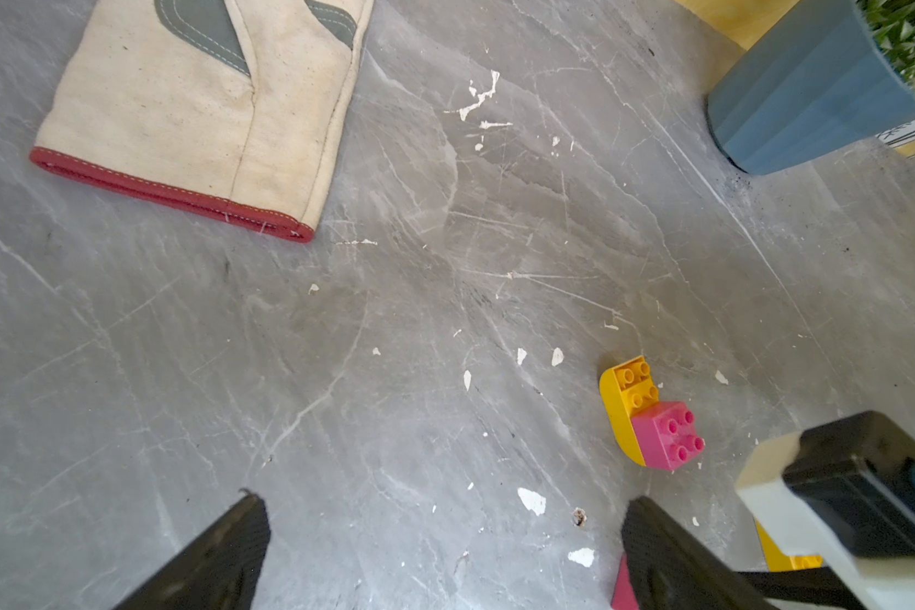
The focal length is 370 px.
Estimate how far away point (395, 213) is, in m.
0.241
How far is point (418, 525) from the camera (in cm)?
20.5
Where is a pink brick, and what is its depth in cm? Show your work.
Location: (669, 443)
Endpoints: (639, 446), (693, 424)
Size in pixels = √((693 − 639)² + (446 − 424)²) = 58 px
Real size ≈ 3.6 cm
Distance = focal length × real size / size in pixels = 370 × 3.6 / 58 = 23.0 cm
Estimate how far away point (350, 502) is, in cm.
19.6
